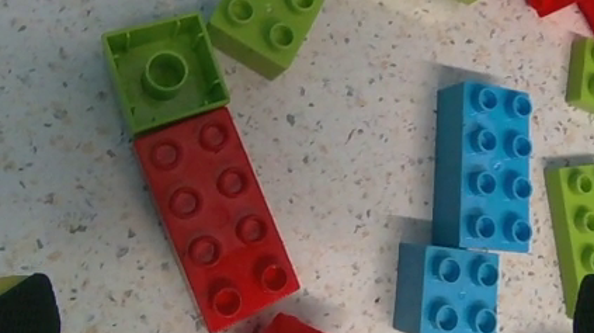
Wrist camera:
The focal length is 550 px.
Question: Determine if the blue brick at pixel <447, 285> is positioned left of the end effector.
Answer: no

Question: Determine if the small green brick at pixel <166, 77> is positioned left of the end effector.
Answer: yes

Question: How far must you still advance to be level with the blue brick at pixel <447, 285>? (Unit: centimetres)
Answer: 7.6 centimetres

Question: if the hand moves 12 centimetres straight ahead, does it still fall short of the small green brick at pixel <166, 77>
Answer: no

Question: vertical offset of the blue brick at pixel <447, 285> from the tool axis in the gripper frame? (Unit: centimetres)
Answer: down by 7.1 centimetres

